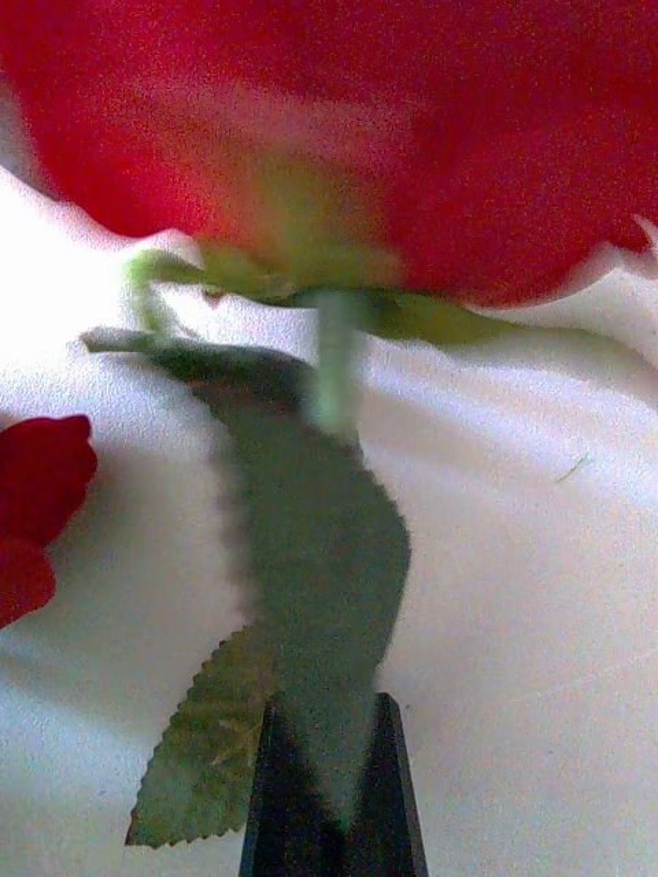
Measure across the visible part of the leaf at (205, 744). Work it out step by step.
Actual span ≈ 3.9 cm
Edge pixels: (182, 841), (233, 634)
Apparent span = sqrt((233 - 182)^2 + (841 - 634)^2) = 213 px
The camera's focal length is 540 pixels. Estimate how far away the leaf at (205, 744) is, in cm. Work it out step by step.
Depth = focal length * actual span / apparent span = 540 * 3.9 / 213 = 9.9 cm
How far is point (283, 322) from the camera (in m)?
0.105
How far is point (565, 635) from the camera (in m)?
0.103
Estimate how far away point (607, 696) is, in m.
0.102
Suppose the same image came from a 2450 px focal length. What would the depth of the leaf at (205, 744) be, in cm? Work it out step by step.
Depth = focal length * actual span / apparent span = 2450 * 3.9 / 213 = 44.9 cm
